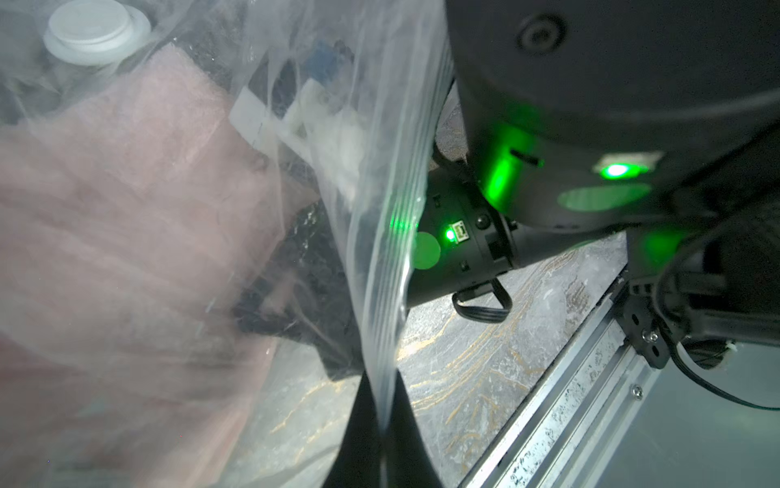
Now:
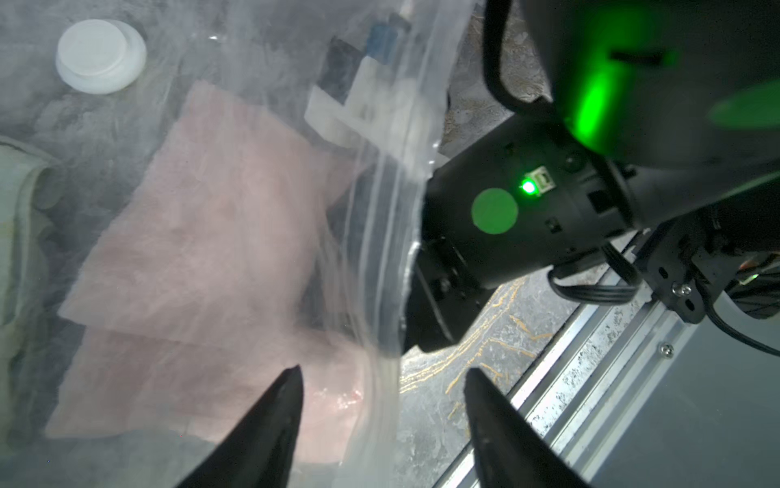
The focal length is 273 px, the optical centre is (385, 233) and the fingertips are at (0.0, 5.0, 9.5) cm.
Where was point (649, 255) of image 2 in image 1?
[624, 302]
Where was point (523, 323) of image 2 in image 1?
[520, 356]
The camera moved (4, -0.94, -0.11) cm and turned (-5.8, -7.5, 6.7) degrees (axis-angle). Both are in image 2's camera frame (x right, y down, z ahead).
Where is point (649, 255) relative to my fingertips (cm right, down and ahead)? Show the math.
Same point in image 1: (624, 302)
Lens distortion: small
With the camera's turn undone = (624, 302) rotated by (5.8, 7.5, -6.7) degrees = (697, 247)
Shift in x = 697 - 649 = 48 px
Pixels from centre = 697 - 385 = 312 px
Depth = (focal length * move right - pixels from centre * move ahead) / shift = (273 * 4 - 312 * (-0.11)) / 48 = (1092 - (-34.32)) / 48 = 1126.32 / 48 = 23.5 cm
Right of the camera = (x - centre x) * depth / focal length = (649 - 385) * 23.5 / 273 = 22.7 cm
Down from the camera = (y - centre y) * depth / focal length = (255 - 233) * 23.5 / 273 = 1.9 cm
Offset = (right, down, depth) - fingertips = (22.7, 1.9, 23.5) - (0.0, 5.0, 9.5) = (22.7, -3.1, 14.0) cm
Would closing now pinch that exact spot? no
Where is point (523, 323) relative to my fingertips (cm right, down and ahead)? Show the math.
Same point in image 1: (520, 356)
Lens distortion: small
With the camera's turn undone = (520, 356) rotated by (5.8, 7.5, -6.7) degrees = (574, 313)
Shift in x = 574 - 523 = 51 px
Pixels from centre = 574 - 385 = 189 px
Depth = (focal length * move right - pixels from centre * move ahead) / shift = (273 * 4 - 189 * (-0.11)) / 51 = (1092 - (-20.79)) / 51 = 1112.79 / 51 = 21.8 cm
Right of the camera ≈ 11.1 cm
Down from the camera ≈ 6.7 cm
Offset = (right, down, depth) - fingertips = (11.1, 6.7, 21.8) - (0.0, 5.0, 9.5) = (11.1, 1.7, 12.3) cm
Would closing now pinch that exact spot? no
